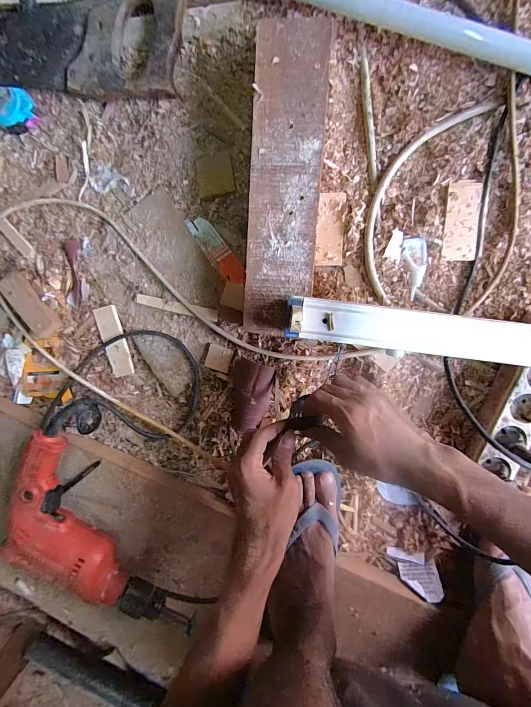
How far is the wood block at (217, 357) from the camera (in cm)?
46.3
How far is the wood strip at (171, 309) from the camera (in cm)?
46.3
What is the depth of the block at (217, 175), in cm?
44.6
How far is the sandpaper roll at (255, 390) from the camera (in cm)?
44.7
